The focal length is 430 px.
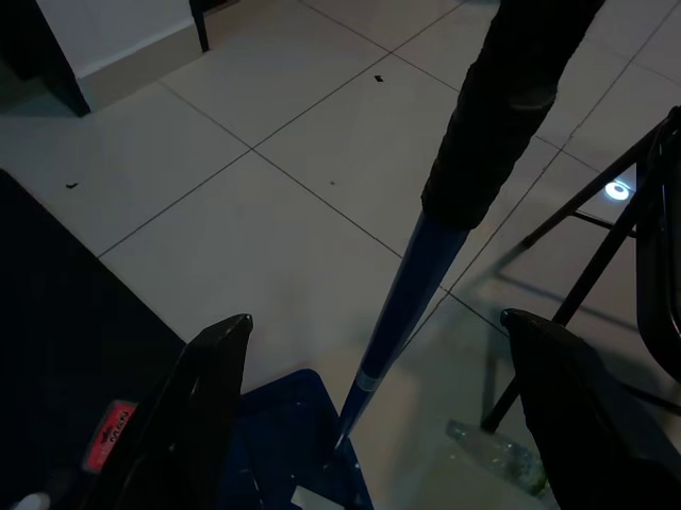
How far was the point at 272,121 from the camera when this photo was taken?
3.522ft

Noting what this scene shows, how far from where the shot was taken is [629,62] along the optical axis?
1269 mm

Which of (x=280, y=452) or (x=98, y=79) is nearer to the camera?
(x=280, y=452)

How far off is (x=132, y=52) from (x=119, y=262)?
1.757 ft

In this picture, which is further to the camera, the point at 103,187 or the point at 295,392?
the point at 103,187

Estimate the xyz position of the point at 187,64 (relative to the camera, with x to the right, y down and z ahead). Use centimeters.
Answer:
(-40.6, -51.9, 116.6)

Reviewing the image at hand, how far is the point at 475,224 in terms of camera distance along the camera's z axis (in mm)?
124

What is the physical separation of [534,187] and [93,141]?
1.035m

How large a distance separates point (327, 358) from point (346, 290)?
0.140 m

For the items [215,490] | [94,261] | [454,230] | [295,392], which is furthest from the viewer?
[94,261]

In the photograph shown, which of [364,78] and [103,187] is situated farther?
[364,78]

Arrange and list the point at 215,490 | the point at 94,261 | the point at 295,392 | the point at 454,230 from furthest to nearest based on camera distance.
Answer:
the point at 94,261 > the point at 295,392 > the point at 454,230 > the point at 215,490

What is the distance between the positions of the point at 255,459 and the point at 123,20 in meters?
0.975

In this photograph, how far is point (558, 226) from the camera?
957 mm

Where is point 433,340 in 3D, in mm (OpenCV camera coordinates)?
(182, 163, 823)

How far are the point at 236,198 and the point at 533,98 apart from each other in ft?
2.985

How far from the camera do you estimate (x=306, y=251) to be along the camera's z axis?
2.934ft

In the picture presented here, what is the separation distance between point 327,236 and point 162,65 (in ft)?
2.144

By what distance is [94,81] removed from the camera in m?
1.008

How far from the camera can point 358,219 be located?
939 millimetres

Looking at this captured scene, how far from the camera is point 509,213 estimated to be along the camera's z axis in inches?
37.95

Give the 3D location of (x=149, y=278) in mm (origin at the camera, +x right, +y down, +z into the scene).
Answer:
(-369, 46, 848)

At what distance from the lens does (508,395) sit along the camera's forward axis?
27.59 inches
